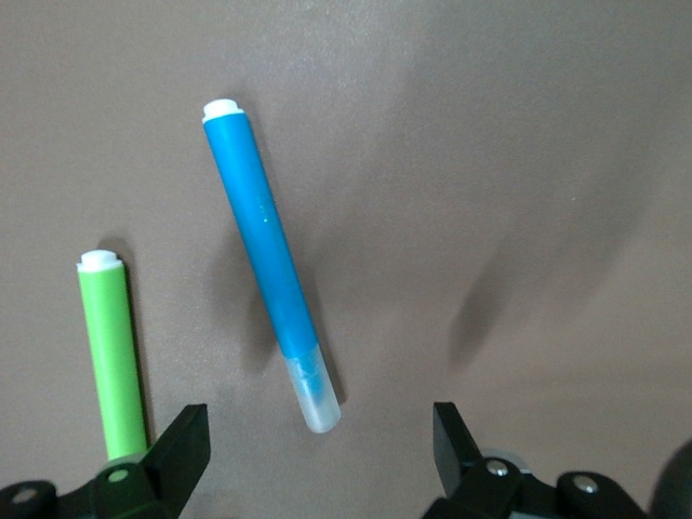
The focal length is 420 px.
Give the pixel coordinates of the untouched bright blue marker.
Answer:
(264, 234)

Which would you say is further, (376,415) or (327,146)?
(376,415)

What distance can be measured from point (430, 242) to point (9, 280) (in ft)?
0.554

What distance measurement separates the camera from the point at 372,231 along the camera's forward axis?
16.4 cm

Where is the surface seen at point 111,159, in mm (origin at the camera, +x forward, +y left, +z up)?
(156, 89, 38)

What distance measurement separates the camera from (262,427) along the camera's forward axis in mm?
182

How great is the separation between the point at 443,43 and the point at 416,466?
17.5 centimetres

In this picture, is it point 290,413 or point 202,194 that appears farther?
point 290,413

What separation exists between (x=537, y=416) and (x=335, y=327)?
0.098m

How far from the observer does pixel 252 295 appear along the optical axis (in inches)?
6.64

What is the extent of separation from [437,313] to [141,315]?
4.76 inches

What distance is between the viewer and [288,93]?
0.152 m

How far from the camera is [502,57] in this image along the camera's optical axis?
0.150m

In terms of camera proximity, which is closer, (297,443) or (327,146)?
(327,146)

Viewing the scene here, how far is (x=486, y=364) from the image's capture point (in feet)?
0.581

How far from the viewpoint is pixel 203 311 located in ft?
0.557

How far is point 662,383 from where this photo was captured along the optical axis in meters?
0.180

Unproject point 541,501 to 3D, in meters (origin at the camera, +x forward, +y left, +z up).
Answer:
(0.100, -0.047, -0.058)
